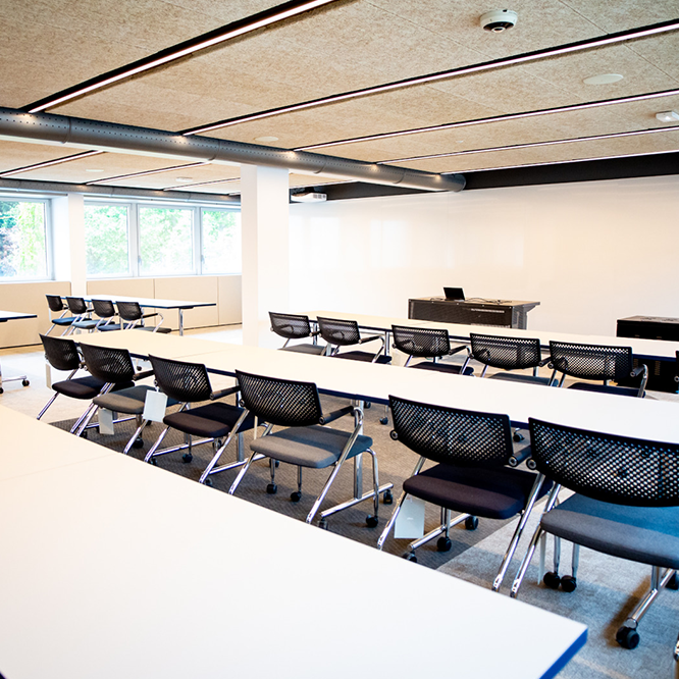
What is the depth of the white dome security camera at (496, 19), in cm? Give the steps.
Opposite edges: (480, 22), (517, 19)
Real size ≈ 18.1 cm
Apparent size = √((517 - 480)² + (22 - 19)²) = 37 px
Focal length ≈ 630 px
Depth = focal length × real size / apparent size = 630 × 18.1 / 37 = 308.2 cm
